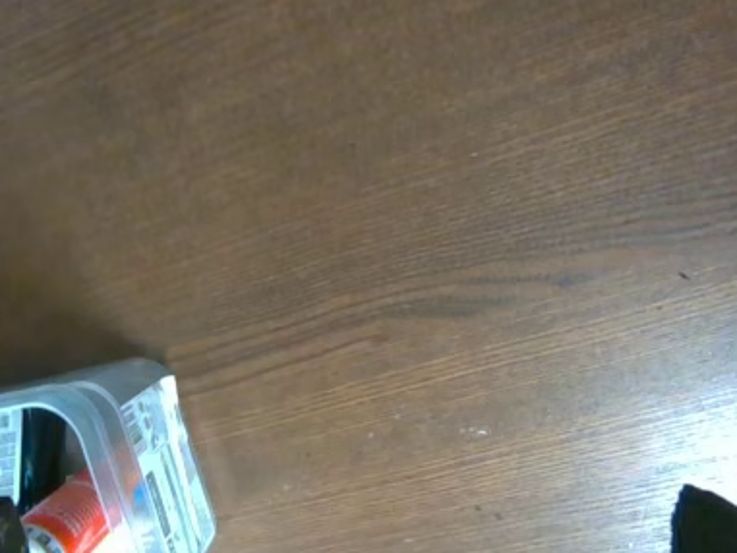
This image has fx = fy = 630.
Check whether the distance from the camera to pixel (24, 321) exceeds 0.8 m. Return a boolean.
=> false
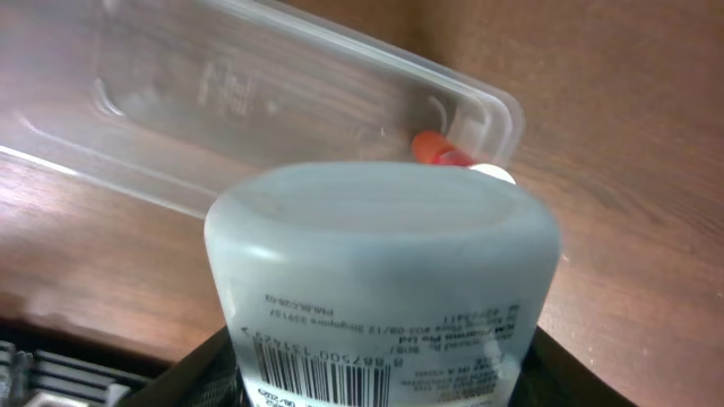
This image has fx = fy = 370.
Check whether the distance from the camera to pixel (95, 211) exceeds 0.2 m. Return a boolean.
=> true
